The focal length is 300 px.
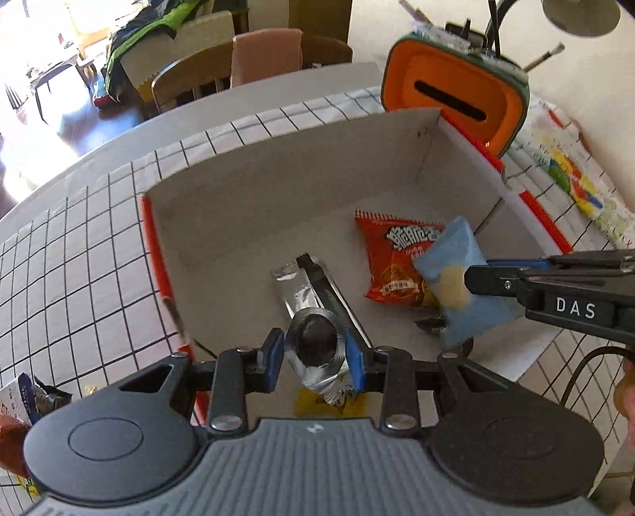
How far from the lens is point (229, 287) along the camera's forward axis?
25.8 centimetres

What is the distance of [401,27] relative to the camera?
2.255ft

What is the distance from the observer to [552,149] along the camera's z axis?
37.2cm

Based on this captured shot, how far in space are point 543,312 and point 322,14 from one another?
7.990ft

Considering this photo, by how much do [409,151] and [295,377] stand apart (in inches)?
9.52

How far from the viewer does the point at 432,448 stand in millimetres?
49

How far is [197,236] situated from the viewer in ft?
0.782

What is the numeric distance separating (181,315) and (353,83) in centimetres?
48.1

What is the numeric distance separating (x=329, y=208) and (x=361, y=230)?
0.039m

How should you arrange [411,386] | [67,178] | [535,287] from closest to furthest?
[411,386]
[535,287]
[67,178]

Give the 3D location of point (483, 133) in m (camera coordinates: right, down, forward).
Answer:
(0.215, -0.165, 0.306)

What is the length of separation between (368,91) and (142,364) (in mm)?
500

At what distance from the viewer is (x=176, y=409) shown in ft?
0.219

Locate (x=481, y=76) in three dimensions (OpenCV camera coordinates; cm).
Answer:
(19.4, -21.7, 25.3)

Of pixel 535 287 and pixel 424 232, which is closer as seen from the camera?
pixel 535 287

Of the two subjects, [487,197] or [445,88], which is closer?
[487,197]

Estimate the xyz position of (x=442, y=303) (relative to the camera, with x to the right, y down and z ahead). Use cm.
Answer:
(9.7, 3.0, 20.9)

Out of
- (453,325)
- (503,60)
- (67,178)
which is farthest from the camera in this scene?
(67,178)

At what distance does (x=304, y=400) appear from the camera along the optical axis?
0.671ft

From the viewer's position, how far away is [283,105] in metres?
0.404

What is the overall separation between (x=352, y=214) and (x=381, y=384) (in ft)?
0.753

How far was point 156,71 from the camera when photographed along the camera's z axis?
1.260 m

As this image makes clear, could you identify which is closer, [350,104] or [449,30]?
[449,30]
